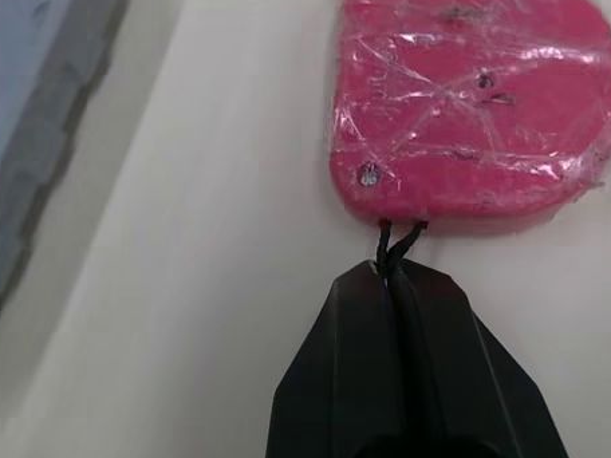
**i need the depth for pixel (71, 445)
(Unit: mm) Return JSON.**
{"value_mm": 102}

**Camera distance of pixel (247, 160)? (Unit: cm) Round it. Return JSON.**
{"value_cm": 11}

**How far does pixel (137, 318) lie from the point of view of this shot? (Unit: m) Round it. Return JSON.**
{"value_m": 0.11}

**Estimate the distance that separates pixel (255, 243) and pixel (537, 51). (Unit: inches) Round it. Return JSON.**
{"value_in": 3}

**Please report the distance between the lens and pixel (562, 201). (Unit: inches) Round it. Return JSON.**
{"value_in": 4}

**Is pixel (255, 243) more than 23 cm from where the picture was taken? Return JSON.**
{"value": false}

